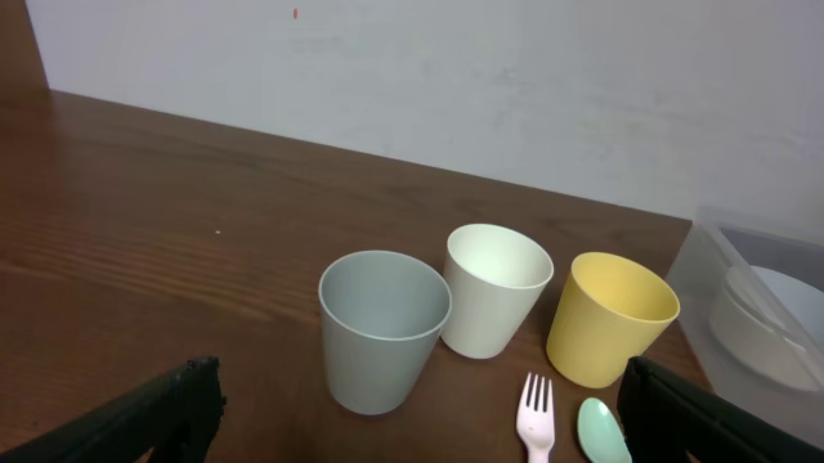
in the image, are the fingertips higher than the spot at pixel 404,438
Yes.
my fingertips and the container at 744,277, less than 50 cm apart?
yes
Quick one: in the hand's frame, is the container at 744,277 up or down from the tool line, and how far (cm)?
Move the gripper 10.1 cm down.
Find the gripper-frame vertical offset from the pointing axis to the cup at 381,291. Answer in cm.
Move the gripper 9.0 cm down.
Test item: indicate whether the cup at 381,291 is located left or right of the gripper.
Looks like left.
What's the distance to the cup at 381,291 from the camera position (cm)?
Looks like 28.6 cm.
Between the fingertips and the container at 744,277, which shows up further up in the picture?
In the picture, the container at 744,277 appears further up.
